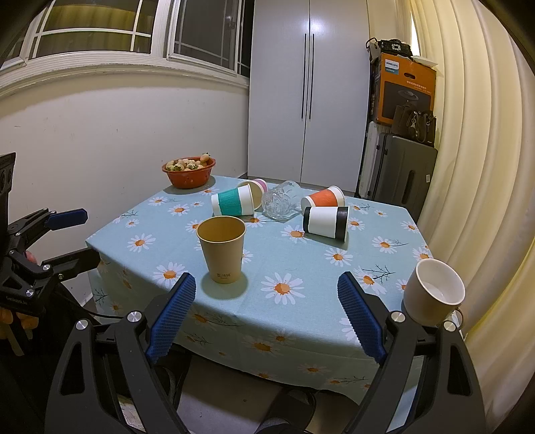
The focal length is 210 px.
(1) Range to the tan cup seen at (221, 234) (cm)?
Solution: 31.4
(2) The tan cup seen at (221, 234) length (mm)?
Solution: 102
